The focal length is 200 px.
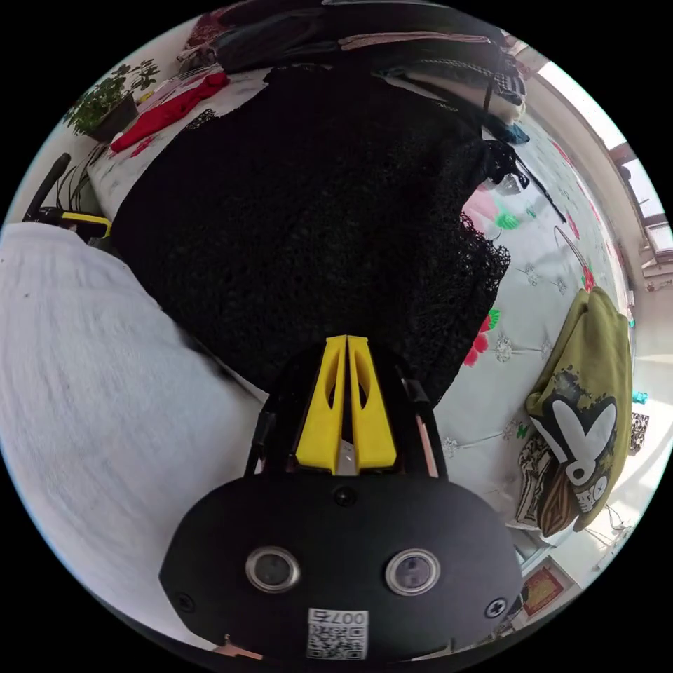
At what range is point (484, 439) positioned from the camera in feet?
0.617

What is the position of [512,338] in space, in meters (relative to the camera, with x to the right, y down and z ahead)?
(0.222, -0.006, 0.189)

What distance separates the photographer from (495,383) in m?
0.188

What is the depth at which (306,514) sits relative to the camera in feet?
0.130

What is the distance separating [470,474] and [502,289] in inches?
9.43

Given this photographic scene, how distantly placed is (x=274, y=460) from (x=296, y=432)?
13 millimetres

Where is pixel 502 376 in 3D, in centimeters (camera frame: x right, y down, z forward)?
(20.4, 4.0, 18.9)

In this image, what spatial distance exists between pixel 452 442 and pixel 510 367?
119 millimetres

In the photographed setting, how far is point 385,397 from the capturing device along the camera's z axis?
79mm

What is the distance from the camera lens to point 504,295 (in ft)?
0.616

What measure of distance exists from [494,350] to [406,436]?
20.5 cm

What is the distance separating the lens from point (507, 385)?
0.621 feet

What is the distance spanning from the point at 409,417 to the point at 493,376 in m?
0.198

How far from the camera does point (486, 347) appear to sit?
0.187m

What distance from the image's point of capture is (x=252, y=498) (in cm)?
4.3

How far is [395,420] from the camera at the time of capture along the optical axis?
70 mm

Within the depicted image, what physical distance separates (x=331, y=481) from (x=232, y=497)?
0.030m

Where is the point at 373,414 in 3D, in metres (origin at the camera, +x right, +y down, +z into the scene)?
(0.015, 0.028, 0.073)
